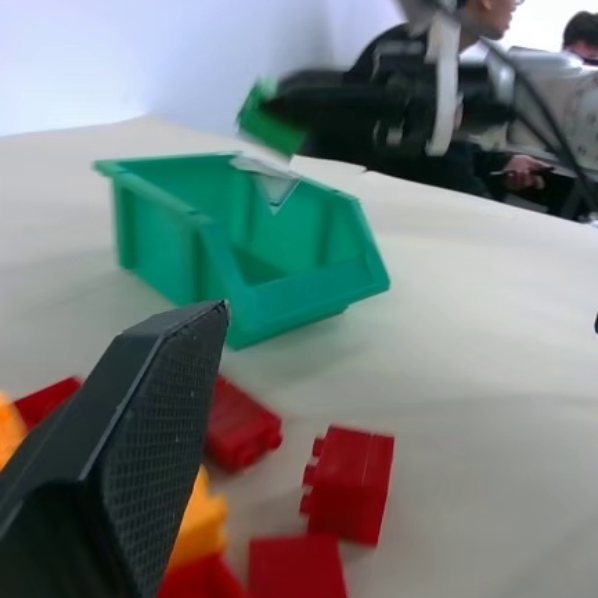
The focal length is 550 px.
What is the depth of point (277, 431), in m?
0.245
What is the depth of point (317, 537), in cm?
19.2
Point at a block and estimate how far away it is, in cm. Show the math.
Location: (295, 571)
Endpoints: (249, 576), (342, 576)
Size in the image = 342 - 249 = 93 px
Actual size ~ 3.0 cm
Distance = focal length * actual size / size in the image = 550 * 3.0 / 93 = 17.7 cm
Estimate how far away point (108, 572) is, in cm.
6.1
